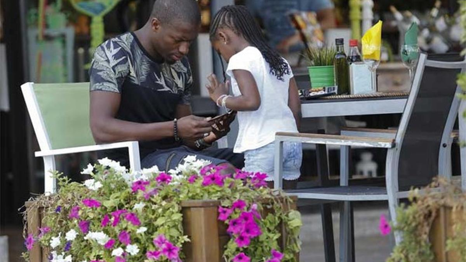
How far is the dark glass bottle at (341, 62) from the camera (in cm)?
849.2
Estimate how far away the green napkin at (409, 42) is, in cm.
867.2
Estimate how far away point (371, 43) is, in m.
8.461
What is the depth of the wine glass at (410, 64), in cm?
867.2
